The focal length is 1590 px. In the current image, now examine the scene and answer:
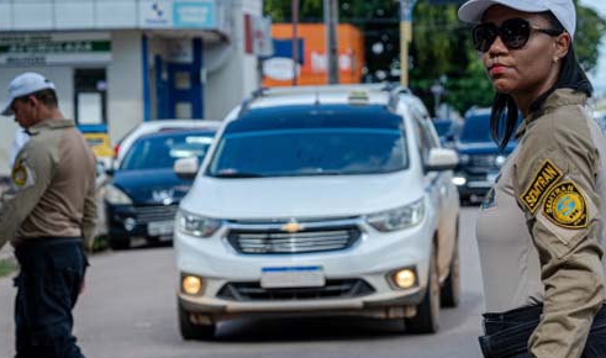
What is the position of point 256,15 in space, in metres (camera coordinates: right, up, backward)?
(-1.49, 5.22, -50.90)

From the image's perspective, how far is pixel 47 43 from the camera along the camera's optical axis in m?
43.8

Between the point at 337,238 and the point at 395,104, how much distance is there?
7.26ft

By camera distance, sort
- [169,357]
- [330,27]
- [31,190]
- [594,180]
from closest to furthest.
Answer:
[594,180] → [31,190] → [169,357] → [330,27]

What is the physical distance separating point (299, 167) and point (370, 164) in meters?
0.56

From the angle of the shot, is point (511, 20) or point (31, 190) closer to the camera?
point (511, 20)

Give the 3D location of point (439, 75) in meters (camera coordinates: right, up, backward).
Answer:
(6.08, 4.58, -70.41)

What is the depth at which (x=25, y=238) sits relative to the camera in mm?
7556

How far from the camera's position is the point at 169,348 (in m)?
11.6

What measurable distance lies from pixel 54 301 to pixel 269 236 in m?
3.94

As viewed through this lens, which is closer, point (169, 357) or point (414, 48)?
point (169, 357)

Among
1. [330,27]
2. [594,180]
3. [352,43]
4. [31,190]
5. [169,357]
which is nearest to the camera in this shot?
[594,180]

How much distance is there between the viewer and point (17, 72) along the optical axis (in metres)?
43.9

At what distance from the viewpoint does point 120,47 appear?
144ft

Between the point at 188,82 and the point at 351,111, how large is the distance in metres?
35.9

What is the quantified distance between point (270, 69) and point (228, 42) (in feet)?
15.6

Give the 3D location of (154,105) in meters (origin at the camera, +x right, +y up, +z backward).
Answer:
(-4.23, 2.10, -45.64)

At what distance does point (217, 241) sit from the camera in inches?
450

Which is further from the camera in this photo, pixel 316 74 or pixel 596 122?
pixel 316 74

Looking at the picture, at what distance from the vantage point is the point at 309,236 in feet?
37.1

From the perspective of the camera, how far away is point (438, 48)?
68938 mm

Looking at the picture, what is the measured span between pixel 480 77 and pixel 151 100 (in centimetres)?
2629

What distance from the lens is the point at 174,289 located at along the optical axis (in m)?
16.0
